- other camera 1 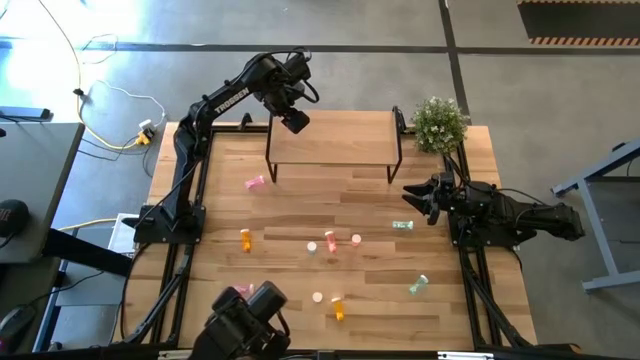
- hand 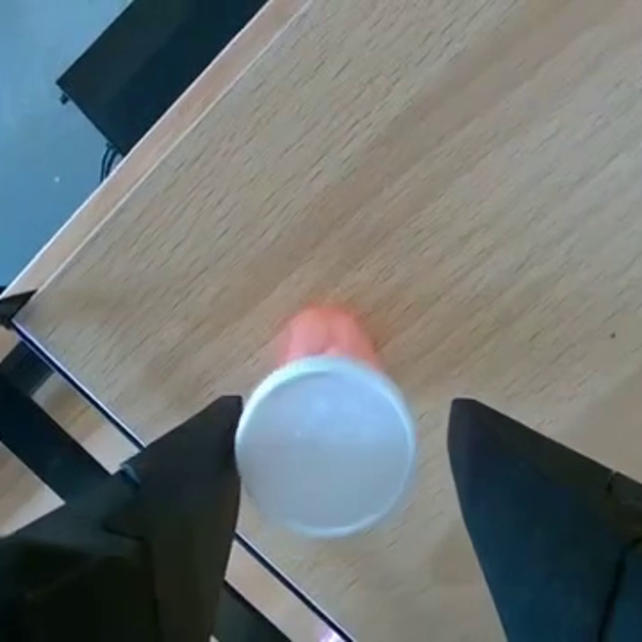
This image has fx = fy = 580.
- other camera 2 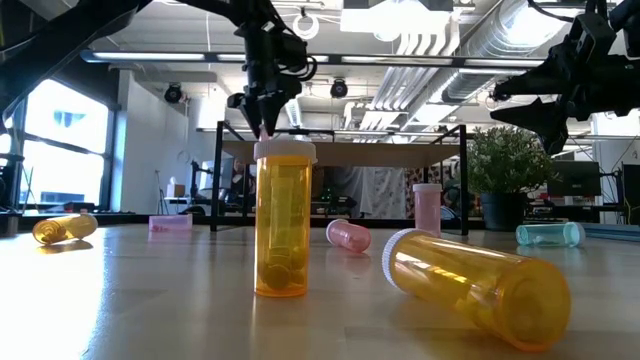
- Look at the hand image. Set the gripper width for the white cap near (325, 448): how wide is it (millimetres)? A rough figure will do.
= 25
